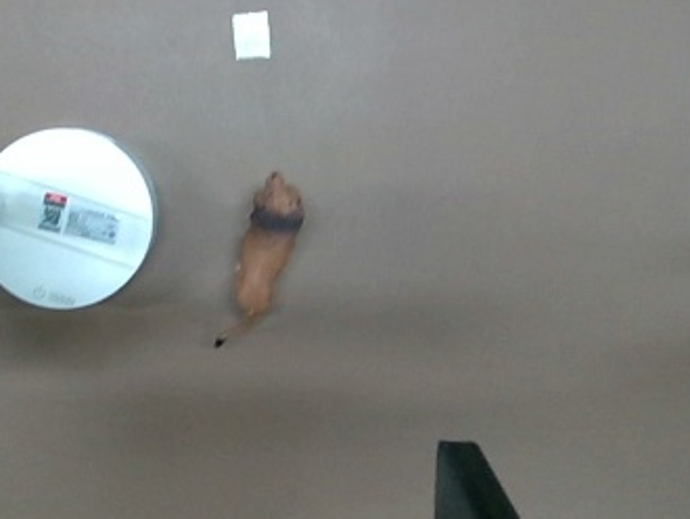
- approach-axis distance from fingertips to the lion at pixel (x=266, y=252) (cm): 34.3
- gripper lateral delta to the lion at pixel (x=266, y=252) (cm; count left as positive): -1.9
